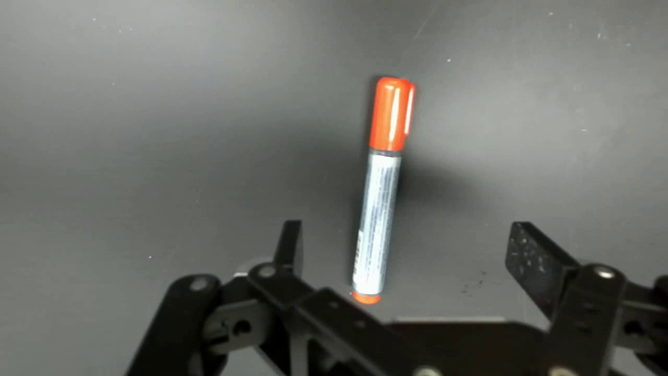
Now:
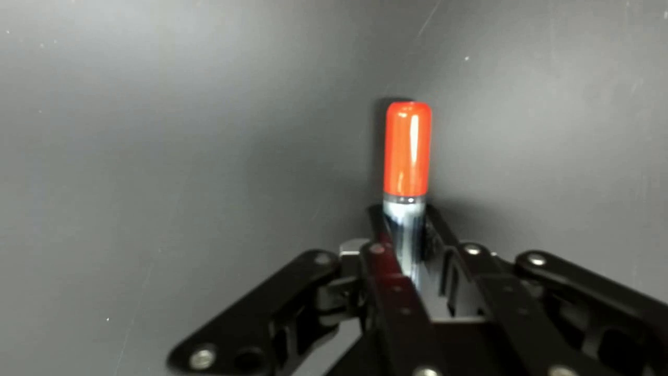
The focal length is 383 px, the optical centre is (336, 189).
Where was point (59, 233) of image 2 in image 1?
[117, 183]
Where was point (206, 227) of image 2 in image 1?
[237, 183]
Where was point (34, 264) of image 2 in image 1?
[93, 207]
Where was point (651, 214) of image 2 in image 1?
[586, 190]
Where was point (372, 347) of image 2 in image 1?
on the gripper
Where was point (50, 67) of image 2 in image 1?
[123, 48]
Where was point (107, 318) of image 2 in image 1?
[149, 256]
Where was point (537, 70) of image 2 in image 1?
[502, 72]
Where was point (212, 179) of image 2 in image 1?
[244, 145]
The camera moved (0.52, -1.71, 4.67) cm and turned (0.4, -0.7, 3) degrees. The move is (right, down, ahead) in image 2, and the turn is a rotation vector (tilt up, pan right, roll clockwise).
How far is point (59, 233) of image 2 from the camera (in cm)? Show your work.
In image 1: (117, 183)
Lens distortion: small
Without the rotation = (117, 183) rotated by (-0.4, 0.7, -3) degrees = (123, 197)
Shift in x = 123 − 59 = 64 px
Pixels from centre = 123 − 336 = -213 px
Depth = (focal length × move right − pixels from centre × move ahead) ÷ shift = (383 × 0.52 − (-213) × 4.67) ÷ 64 = (199.16 − (-994.71)) ÷ 64 = 1193.87 ÷ 64 = 18.7 cm
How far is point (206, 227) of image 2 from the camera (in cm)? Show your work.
In image 1: (237, 183)
Lens distortion: small
Without the rotation = (237, 183) rotated by (-0.4, 0.7, -3) degrees = (242, 191)
Shift in x = 242 − 206 = 36 px
Pixels from centre = 242 − 336 = -94 px
Depth = (focal length × move right − pixels from centre × move ahead) ÷ shift = (383 × 0.52 − (-94) × 4.67) ÷ 36 = (199.16 − (-438.98)) ÷ 36 = 638.14 ÷ 36 = 17.7 cm
